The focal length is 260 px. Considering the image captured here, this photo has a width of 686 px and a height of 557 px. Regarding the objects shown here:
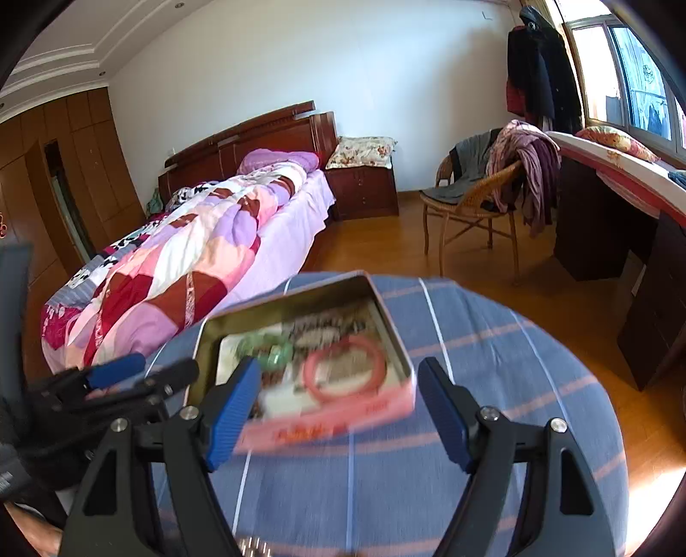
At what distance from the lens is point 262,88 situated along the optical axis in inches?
70.87

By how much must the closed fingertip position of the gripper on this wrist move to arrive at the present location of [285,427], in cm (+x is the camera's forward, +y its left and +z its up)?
(4.9, 3.9, -6.6)

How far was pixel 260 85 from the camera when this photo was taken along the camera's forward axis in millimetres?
1787

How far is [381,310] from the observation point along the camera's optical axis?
0.826 feet

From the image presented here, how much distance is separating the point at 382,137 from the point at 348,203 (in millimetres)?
661

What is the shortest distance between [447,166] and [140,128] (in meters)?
3.397

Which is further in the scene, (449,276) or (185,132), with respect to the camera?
(185,132)

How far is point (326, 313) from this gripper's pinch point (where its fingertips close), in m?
0.181

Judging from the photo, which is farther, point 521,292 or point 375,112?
point 375,112

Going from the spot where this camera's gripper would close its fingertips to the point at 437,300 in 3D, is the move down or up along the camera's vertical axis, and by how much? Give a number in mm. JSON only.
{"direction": "up", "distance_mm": 27}

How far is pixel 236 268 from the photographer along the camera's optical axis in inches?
30.09

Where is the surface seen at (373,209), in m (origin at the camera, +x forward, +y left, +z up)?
(2.042, -0.311, 0.670)

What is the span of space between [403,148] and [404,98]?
18.70 inches

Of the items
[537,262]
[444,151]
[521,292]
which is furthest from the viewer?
[444,151]

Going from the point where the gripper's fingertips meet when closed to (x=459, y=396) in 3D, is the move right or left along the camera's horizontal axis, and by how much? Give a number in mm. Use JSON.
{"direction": "right", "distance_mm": 43}

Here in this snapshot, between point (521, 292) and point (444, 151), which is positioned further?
point (444, 151)

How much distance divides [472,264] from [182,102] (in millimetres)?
3099

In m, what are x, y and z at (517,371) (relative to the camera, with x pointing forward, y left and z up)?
(0.187, -0.164, -0.071)

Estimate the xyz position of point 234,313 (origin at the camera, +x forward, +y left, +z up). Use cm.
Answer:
(29.0, 11.7, -2.5)

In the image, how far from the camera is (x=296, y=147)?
1941 mm

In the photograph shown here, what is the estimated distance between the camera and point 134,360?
16.4 cm

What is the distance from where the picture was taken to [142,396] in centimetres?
9.5

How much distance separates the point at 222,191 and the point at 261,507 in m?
1.764

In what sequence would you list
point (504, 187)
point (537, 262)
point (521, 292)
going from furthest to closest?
point (537, 262) → point (521, 292) → point (504, 187)

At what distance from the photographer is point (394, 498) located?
14.3 cm

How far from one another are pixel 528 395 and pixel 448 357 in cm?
8.8

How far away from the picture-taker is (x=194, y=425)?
0.065 metres
